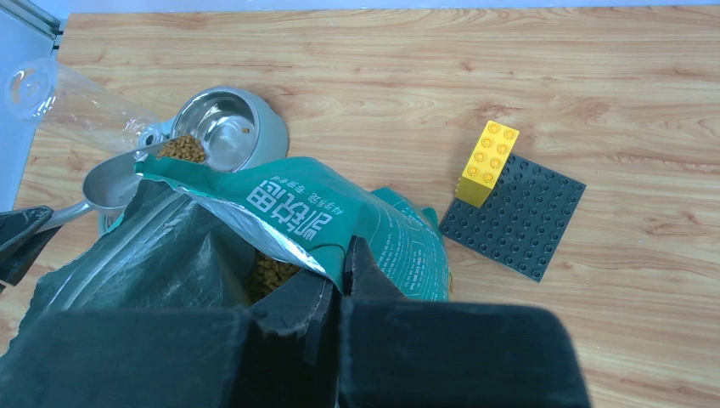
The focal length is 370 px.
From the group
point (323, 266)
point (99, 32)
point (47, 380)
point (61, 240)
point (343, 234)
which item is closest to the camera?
point (47, 380)

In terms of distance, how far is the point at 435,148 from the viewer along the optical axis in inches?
18.76

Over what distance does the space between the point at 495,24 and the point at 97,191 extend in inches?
21.18

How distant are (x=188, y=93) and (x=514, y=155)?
48.8 centimetres

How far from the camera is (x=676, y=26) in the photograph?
442 mm

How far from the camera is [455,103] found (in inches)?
18.98

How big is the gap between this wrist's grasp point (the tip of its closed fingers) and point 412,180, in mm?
339

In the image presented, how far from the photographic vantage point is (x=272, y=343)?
4.5 cm

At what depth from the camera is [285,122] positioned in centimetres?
52.9

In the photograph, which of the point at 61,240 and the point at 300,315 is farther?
the point at 61,240

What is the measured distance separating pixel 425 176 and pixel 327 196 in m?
0.356

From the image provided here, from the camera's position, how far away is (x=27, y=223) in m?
0.365

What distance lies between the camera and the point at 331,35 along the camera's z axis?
0.539m

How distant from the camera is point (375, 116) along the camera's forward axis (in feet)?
1.646

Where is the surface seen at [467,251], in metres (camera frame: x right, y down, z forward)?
(0.136, 0.060, 0.445)

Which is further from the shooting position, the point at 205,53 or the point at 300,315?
the point at 205,53

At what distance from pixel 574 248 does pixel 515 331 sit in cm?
45.9

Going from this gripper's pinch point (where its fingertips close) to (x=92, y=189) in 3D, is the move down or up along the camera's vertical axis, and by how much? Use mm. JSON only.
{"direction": "up", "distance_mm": 31}

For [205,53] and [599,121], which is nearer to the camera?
[599,121]

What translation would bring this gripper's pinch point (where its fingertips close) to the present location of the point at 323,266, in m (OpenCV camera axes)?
(-0.003, 0.000, -0.046)

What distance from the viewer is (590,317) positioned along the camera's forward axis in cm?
40.6

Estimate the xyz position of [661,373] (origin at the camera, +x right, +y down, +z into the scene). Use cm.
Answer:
(32.4, 18.2, 38.3)

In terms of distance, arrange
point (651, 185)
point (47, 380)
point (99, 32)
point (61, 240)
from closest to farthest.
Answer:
1. point (47, 380)
2. point (651, 185)
3. point (61, 240)
4. point (99, 32)

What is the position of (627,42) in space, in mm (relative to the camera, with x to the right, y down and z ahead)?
(339, -199, 451)

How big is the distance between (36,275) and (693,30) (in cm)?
97.7

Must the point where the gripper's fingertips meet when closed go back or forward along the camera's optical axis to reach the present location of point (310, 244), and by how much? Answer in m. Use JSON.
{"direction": "back", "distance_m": 0.035}

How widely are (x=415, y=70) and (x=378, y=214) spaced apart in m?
0.403
